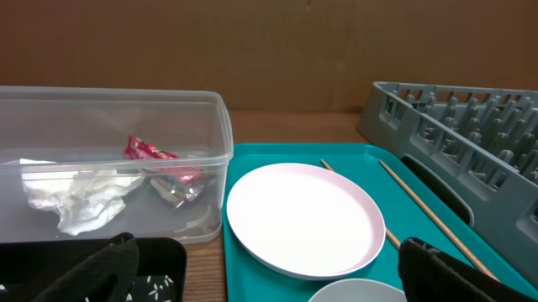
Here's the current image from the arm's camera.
Work out how far the gripper fingertips are from the red wrapper. Report lengths in meters.
0.318
Work out how far the gripper fingertips are from the teal tray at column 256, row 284. Report lengths in meters.
0.186
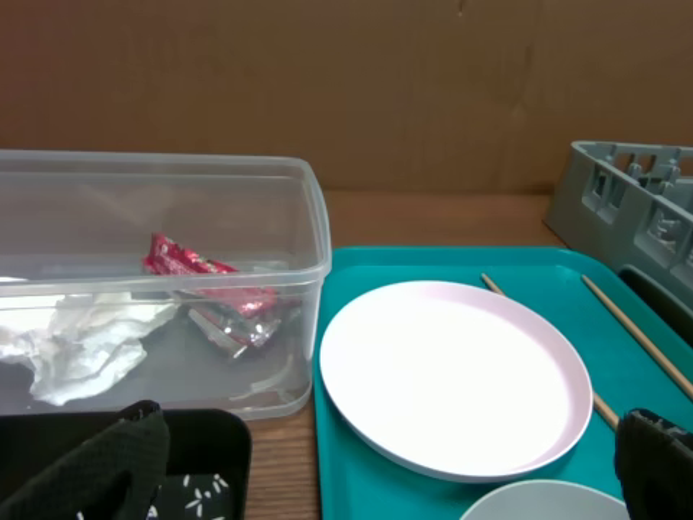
Work out how far the gripper fingertips are from the teal tray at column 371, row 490. Report lengths in meters.
0.186
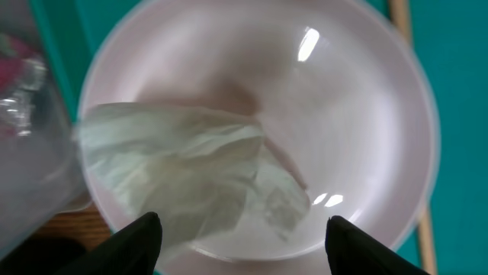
Work out how far the gripper fingertips are from the white napkin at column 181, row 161. Report lengths in meters.
0.065
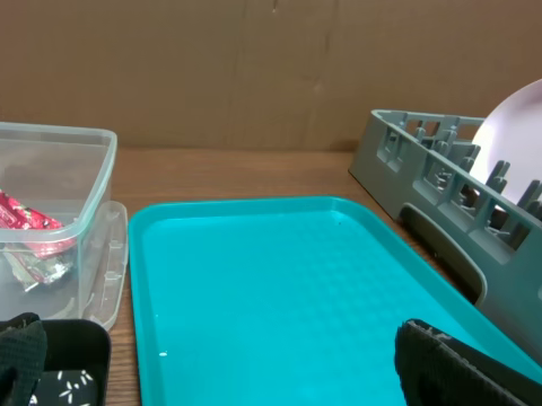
Work out how far the gripper fingertips are from the teal tray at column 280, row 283. Report lengths in meters.
0.268
